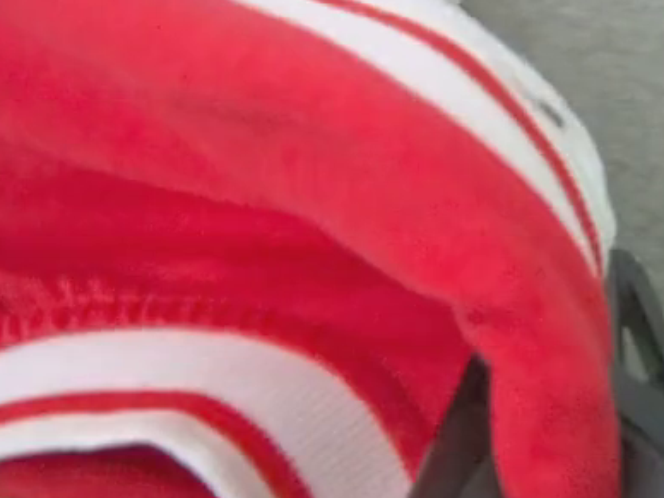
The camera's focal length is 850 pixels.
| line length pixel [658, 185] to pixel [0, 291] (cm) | 11 |
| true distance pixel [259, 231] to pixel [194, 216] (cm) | 1 |
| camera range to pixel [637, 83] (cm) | 16 |
